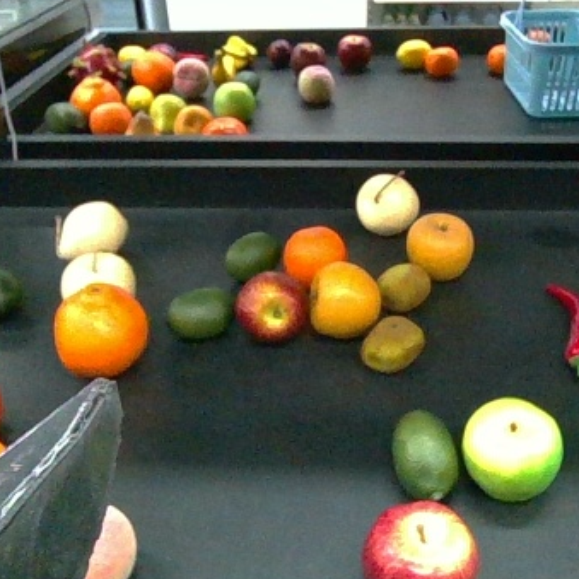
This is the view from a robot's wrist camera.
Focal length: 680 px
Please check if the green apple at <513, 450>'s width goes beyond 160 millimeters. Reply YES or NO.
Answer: NO
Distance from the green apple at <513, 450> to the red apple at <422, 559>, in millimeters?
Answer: 137 millimeters
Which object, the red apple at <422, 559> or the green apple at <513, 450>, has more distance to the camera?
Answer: the green apple
